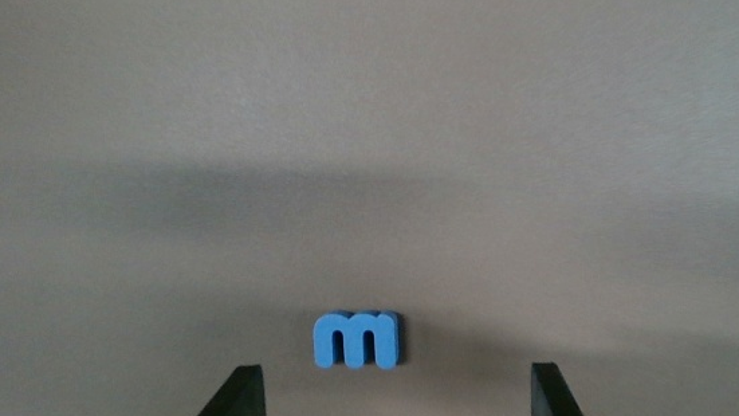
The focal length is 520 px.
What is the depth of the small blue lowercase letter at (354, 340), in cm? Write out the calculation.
Actual size ~ 3.9 cm
Edge pixels: (313, 340), (403, 340)
Size in the image = 403 - 313 = 90 px
Depth = focal length * actual size / size in the image = 520 * 3.9 / 90 = 22.5 cm
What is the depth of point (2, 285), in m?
0.251
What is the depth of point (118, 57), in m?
0.239
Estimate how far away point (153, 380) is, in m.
0.243
